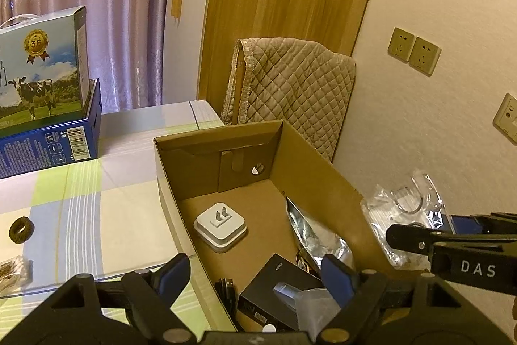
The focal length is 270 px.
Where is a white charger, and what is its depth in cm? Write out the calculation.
Location: (220, 227)
Endpoints: (206, 210), (235, 242)
Size in pixels = √((235 - 206)² + (242 - 210)²) = 43 px
True size ≈ 6.4 cm
Distance = focal length · true size / size in pixels = 270 · 6.4 / 43 = 40.2 cm
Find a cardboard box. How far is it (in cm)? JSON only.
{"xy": [39, 68], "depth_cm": 30.3}
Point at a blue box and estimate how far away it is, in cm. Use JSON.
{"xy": [69, 142], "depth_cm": 42.0}
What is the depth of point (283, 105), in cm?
73.7
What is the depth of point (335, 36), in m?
0.72
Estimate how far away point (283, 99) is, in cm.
73.0
